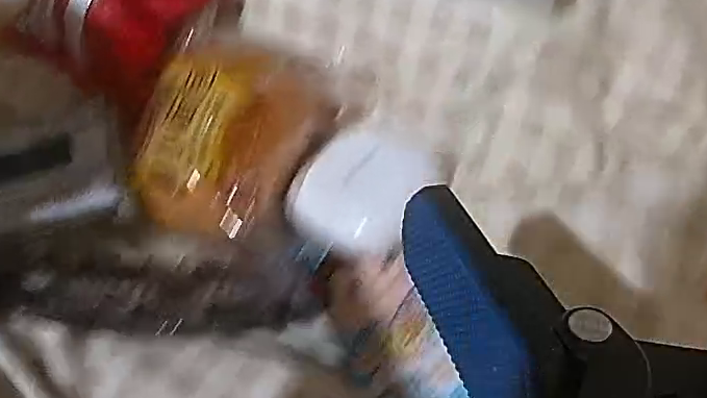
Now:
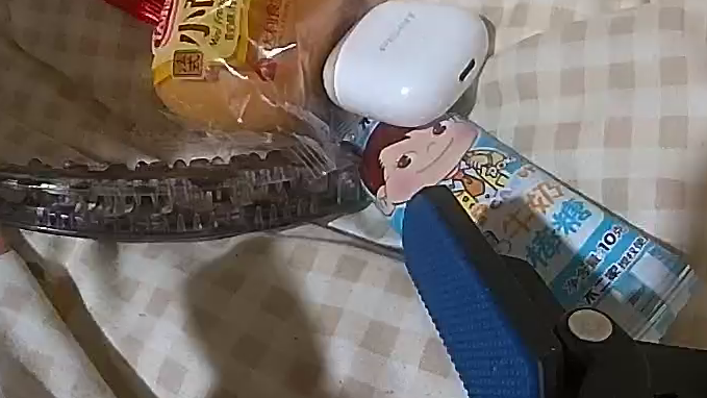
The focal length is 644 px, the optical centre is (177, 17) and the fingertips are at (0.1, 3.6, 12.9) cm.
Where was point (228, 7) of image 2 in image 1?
[204, 128]
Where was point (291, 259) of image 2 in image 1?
[242, 369]
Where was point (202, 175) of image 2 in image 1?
[168, 281]
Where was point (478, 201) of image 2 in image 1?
[412, 340]
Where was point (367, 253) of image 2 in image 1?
[310, 367]
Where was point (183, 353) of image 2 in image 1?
out of view
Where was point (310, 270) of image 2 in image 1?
[259, 379]
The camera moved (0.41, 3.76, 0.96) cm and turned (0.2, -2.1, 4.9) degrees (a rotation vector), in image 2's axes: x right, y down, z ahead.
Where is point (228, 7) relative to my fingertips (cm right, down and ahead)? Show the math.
In image 1: (204, 128)
Lens distortion: small
With the camera's turn undone = (204, 128) rotated by (-0.2, 2.1, -4.9) degrees = (237, 127)
Shift in y = 127 - 7 = 120 px
Pixels from centre = 127 - 17 = 110 px
Depth = (focal length · move down - pixels from centre · move ahead) / shift = (644 · 3.76 - 110 · 0.96) / 120 = (2421.44 - 105.6) / 120 = 2315.84 / 120 = 19.3 cm
Right of the camera = (x - centre x) · depth / focal length = (228 - 177) · 19.3 / 644 = 1.5 cm
Down from the camera = (y - centre y) · depth / focal length = (7 - 17) · 19.3 / 644 = -0.3 cm
From the fingertips = (right, down, depth) - fingertips = (1.5, -0.3, 19.3) - (0.1, 3.6, 12.9) = (1.4, -3.9, 6.4) cm
Between the fingers? no
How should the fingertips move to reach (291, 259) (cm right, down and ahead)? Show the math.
In image 1: (242, 369)
Lens distortion: too large to triangulate
Depth by eye ≈ 15.0 cm
Right of the camera ≈ 2.8 cm
Down from the camera ≈ 6.0 cm
From the fingertips = (right, down, depth) - fingertips = (2.8, 6.0, 15.0) - (0.1, 3.6, 12.9) = (2.7, 2.4, 2.1) cm
Between the fingers? no
